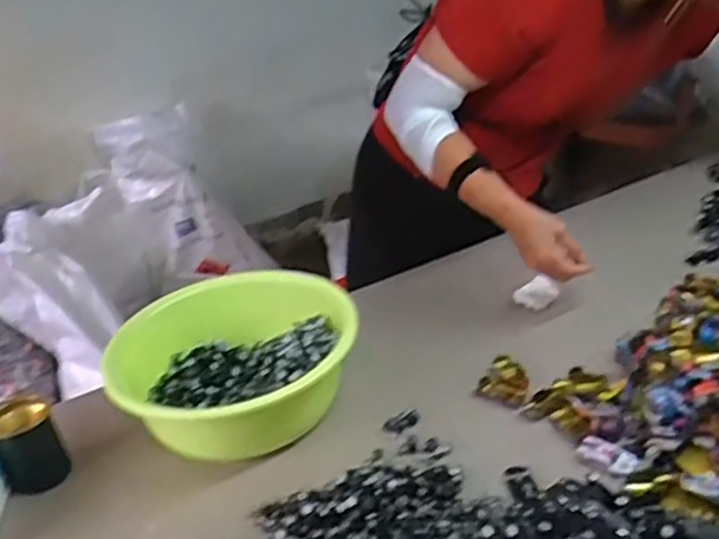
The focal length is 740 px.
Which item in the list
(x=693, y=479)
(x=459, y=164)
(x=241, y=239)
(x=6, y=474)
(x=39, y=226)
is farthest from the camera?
(x=241, y=239)

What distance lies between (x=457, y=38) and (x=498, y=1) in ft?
0.363

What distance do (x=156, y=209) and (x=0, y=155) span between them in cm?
63.3

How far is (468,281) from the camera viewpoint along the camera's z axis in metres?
1.279

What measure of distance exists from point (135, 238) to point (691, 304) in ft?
5.942

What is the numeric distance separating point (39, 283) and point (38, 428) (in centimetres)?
126.9

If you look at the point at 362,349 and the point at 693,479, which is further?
the point at 362,349

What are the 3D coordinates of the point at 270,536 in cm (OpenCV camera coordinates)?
(-9.3, 27.9, 77.5)

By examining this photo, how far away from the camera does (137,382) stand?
1022mm

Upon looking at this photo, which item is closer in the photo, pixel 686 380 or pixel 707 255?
pixel 686 380

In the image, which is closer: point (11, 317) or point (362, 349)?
point (362, 349)

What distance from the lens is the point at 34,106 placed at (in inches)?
95.89

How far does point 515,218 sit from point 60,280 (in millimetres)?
1485

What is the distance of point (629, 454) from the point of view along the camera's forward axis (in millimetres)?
848

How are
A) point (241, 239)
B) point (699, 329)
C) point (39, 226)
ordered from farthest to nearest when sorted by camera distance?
point (241, 239) > point (39, 226) > point (699, 329)

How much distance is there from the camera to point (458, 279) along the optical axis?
1294 mm

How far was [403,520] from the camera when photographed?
2.537 feet

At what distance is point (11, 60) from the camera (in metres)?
2.351

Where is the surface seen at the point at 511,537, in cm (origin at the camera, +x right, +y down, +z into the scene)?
(13.9, 24.6, 68.3)

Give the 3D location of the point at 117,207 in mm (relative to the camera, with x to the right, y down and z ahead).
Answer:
(-751, -193, 2296)

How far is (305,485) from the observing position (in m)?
0.867

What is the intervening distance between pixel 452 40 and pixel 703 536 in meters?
0.818

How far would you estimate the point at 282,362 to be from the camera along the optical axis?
3.323 feet
